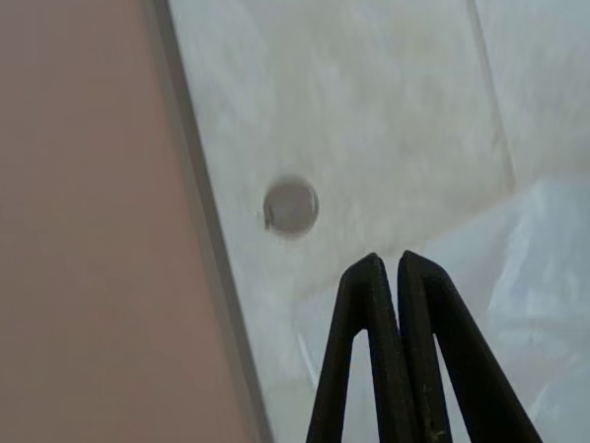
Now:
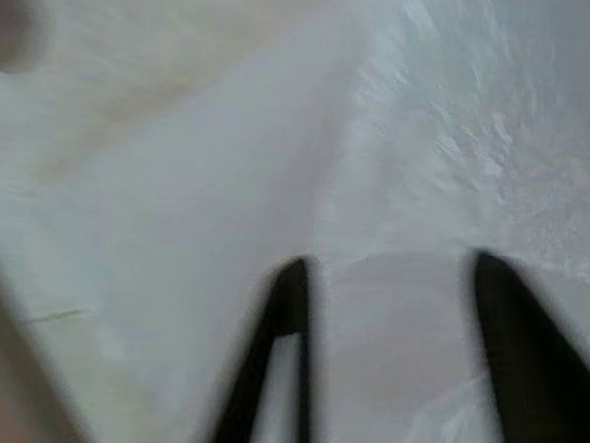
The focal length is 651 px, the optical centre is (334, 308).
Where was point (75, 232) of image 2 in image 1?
[308, 331]
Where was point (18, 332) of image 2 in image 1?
[256, 395]
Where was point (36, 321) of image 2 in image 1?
[269, 388]
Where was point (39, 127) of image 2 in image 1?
[299, 268]
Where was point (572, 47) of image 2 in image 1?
out of view
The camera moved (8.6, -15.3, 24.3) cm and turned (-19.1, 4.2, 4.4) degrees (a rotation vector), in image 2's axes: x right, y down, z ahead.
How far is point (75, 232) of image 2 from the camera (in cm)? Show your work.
Match in image 1: (308, 331)
Lens distortion: small
Corrected for the turn = (308, 331) rotated by (19.1, -4.2, -4.4) degrees = (251, 112)
Disparity in x = 251 − 75 = 176 px
Pixels from centre = 251 − 334 = -83 px
Depth = (focal length × move right − pixels from centre × move ahead) ÷ disparity = (651 × 8.6 − (-83) × 24.3) ÷ 176 = (5598.6 − (-2016.9)) ÷ 176 = 7615.5 ÷ 176 = 43.3 cm
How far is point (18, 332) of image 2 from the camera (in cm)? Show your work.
Match in image 1: (256, 395)
Lens distortion: small
Corrected for the turn = (256, 395) rotated by (19.1, -4.2, -4.4) degrees = (204, 183)
Disparity in x = 204 − 18 = 186 px
Pixels from centre = 204 − 334 = -130 px
Depth = (focal length × move right − pixels from centre × move ahead) ÷ disparity = (651 × 8.6 − (-130) × 24.3) ÷ 186 = (5598.6 − (-3159)) ÷ 186 = 8757.6 ÷ 186 = 47.1 cm
